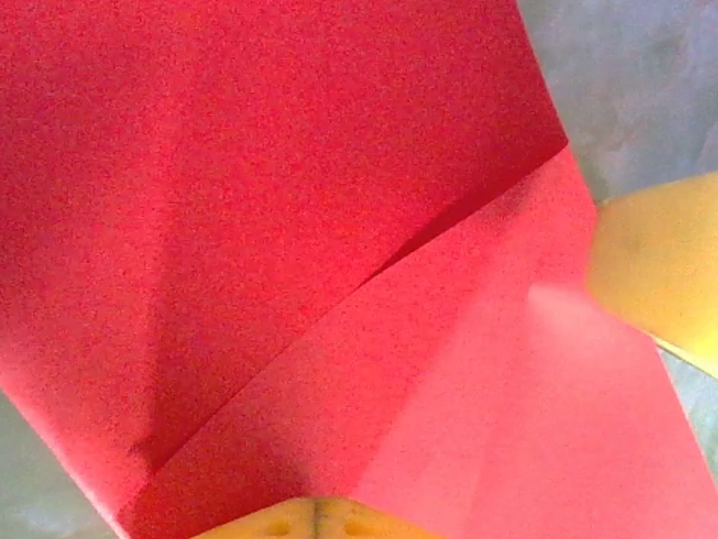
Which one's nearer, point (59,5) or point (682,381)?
point (59,5)
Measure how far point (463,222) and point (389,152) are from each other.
20 millimeters
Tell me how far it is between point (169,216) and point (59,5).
25 millimeters
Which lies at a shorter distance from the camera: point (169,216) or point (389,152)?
point (169,216)
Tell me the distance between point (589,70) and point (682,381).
91 millimeters
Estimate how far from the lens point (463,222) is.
105 millimeters
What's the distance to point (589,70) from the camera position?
126 millimeters
